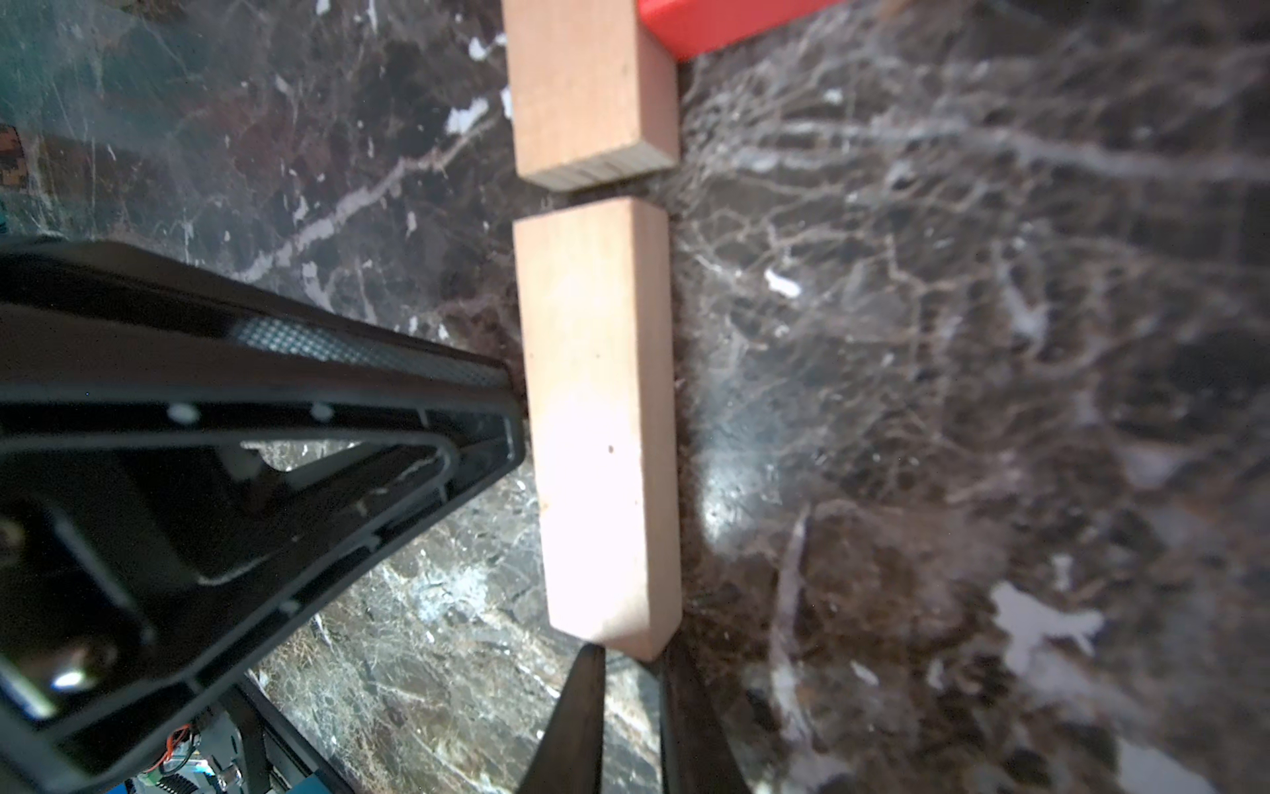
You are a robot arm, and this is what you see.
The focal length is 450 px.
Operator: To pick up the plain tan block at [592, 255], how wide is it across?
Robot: 1.1 in.
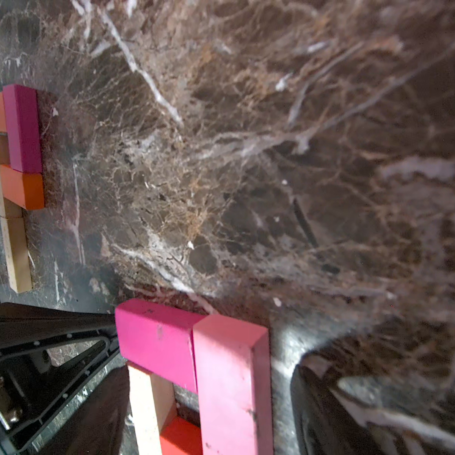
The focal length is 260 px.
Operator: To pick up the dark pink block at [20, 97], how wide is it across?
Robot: 1.0 in.
